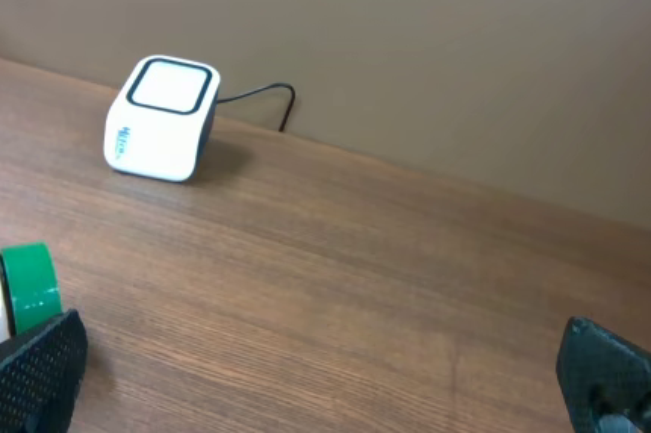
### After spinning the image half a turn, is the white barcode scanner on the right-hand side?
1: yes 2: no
1

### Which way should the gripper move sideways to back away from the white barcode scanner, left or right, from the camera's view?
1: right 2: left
1

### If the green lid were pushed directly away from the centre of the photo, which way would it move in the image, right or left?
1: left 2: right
1

